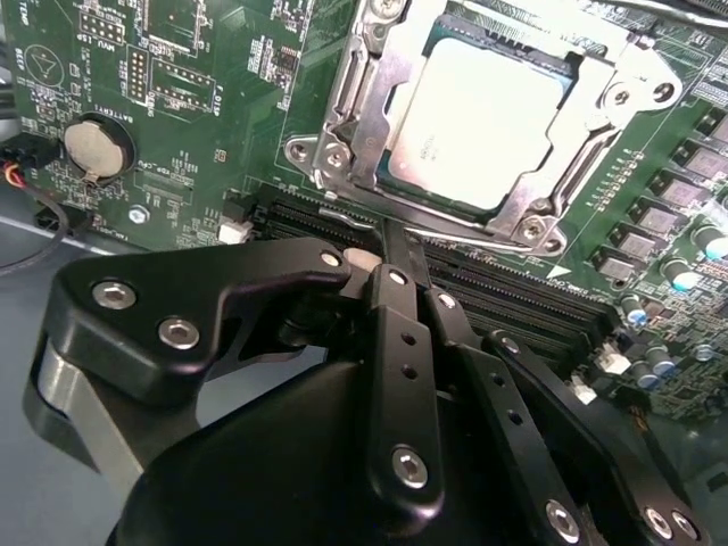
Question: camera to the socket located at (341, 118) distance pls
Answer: Approximately 137 mm.

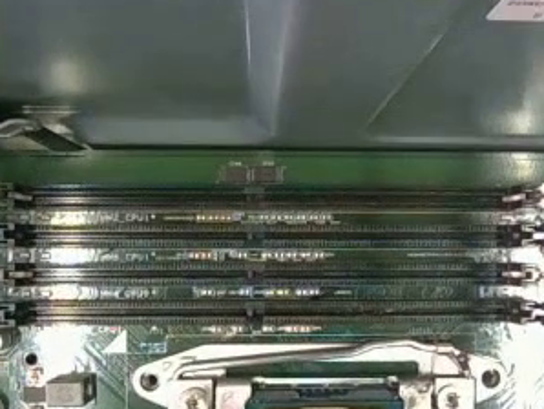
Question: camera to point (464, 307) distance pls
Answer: Approximately 198 mm.

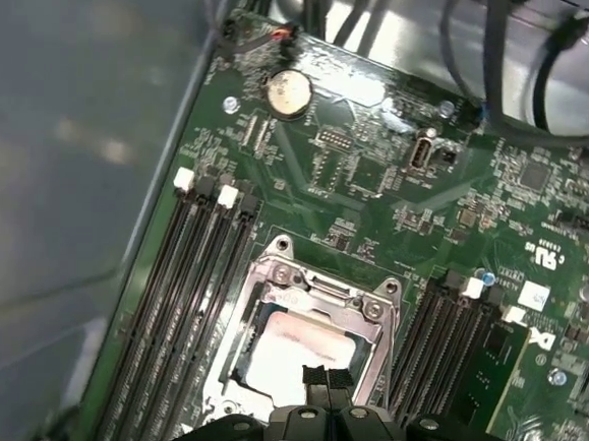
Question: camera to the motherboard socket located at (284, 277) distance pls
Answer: Approximately 186 mm.

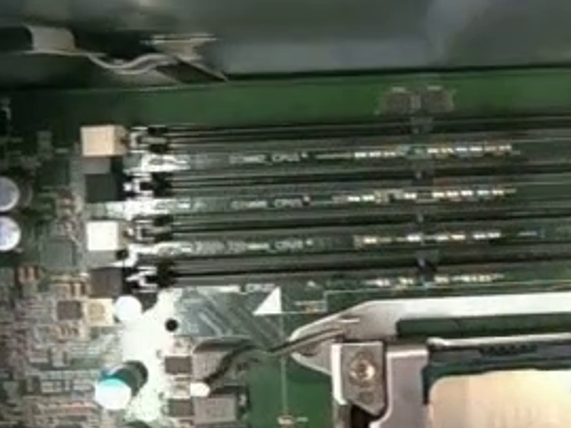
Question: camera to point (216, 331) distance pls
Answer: Approximately 205 mm.

